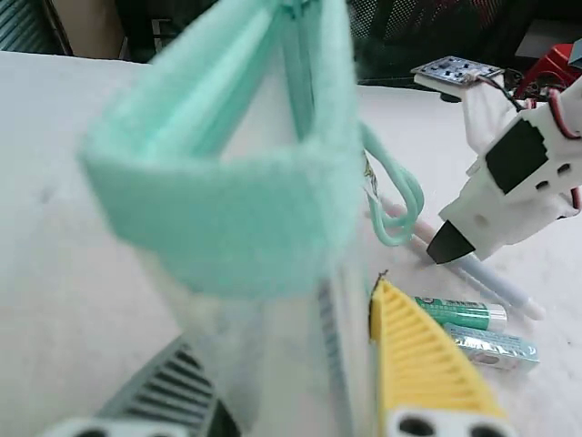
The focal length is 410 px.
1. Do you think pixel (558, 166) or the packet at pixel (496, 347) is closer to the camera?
pixel (558, 166)
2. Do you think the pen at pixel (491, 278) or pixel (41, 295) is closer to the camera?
pixel (41, 295)
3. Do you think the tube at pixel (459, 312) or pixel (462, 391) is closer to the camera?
pixel (462, 391)
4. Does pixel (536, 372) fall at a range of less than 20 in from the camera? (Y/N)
Y
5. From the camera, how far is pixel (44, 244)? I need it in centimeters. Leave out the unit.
28.4
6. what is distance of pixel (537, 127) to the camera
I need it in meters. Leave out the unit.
0.224
